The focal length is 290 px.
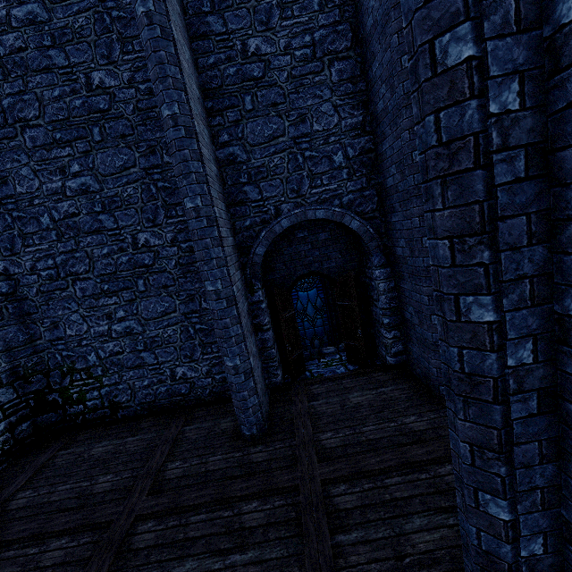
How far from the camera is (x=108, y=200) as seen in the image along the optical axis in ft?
21.9

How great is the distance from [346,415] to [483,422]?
436cm

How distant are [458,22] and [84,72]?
780 cm

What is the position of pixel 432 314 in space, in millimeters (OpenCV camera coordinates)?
(2804, 540, 5488)

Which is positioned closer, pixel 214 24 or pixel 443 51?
pixel 443 51

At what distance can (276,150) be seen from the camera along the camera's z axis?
655cm

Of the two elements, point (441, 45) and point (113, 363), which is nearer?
point (441, 45)

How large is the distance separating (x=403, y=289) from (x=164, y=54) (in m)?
6.29

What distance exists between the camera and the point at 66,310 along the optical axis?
7102mm

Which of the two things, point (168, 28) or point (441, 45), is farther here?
point (168, 28)

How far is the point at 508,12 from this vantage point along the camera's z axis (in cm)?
148

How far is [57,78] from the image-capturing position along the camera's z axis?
6242mm

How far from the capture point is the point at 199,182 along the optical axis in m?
4.97

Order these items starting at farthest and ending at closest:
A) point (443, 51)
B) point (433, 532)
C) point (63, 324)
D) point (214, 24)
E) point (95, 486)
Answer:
1. point (63, 324)
2. point (214, 24)
3. point (95, 486)
4. point (433, 532)
5. point (443, 51)

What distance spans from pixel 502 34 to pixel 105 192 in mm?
7470

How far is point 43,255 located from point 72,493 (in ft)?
17.1

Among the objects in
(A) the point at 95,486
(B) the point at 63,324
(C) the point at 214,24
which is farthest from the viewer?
(B) the point at 63,324

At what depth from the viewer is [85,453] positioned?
6445 millimetres

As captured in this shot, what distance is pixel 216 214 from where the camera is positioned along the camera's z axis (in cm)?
525

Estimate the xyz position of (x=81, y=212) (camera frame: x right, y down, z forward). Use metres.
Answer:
(-4.79, -1.73, 6.71)

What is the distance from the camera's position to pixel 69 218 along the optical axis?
673 centimetres

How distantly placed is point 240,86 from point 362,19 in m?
2.80

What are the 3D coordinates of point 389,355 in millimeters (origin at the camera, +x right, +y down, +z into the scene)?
(2624, 1761, 7270)
